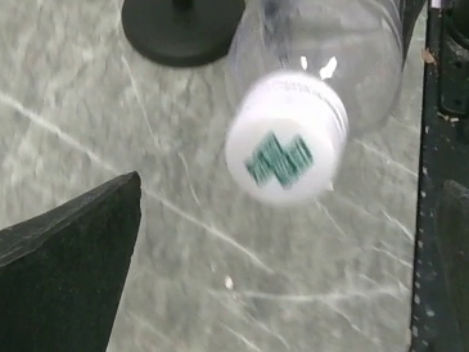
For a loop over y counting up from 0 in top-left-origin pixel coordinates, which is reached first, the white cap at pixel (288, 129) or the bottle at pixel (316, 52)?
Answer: the bottle
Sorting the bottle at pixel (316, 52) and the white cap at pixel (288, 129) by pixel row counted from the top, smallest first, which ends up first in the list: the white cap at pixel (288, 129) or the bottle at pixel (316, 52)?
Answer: the bottle
